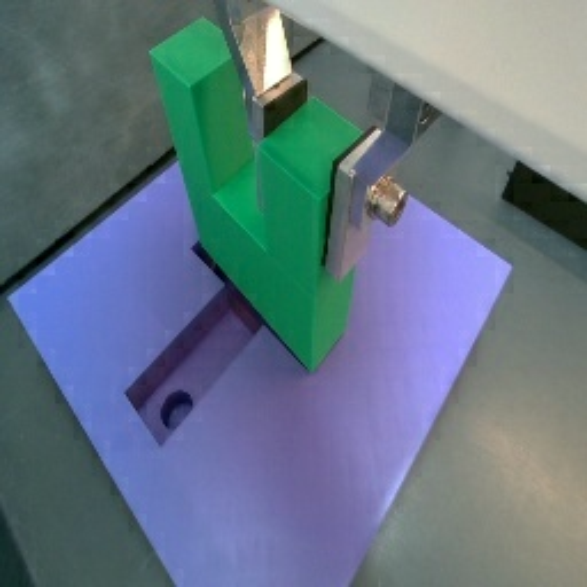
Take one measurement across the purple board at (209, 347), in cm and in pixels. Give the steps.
Real size ~ 23.9 cm
Endpoints: (51, 266), (416, 454)
Size in pixels = sqrt((416 - 51)**2 + (454 - 266)**2) = 411 px
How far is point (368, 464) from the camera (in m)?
0.176
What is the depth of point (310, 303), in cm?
15.8
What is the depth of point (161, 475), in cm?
17.5
